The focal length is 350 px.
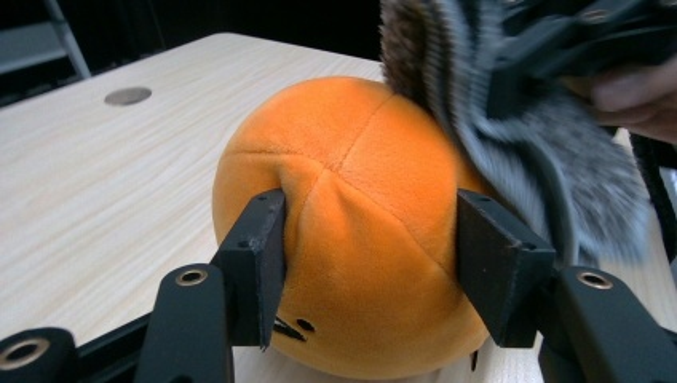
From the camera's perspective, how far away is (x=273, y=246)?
7.9 cm

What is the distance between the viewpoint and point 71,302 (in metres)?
0.197

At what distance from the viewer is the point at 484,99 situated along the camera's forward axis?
0.113m

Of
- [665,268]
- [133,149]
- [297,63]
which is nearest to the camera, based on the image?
[665,268]

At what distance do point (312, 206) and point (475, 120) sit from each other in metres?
0.066

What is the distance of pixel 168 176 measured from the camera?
0.934 ft

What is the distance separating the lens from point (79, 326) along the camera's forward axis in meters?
0.186

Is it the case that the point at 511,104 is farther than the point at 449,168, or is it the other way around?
the point at 511,104

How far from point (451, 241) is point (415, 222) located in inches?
0.48

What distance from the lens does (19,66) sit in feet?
4.947

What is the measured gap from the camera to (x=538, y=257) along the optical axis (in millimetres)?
67

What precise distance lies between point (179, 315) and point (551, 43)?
0.132 metres

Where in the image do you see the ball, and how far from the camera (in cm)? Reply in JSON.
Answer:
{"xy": [360, 232], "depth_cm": 8.4}

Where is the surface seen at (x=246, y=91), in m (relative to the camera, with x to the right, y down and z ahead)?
(-0.107, -0.118, 0.410)

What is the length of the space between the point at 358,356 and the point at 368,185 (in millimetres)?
61

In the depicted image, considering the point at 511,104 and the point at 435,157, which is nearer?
the point at 435,157

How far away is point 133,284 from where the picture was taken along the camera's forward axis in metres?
0.206

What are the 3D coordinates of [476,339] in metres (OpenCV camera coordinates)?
(0.043, 0.045, 0.105)
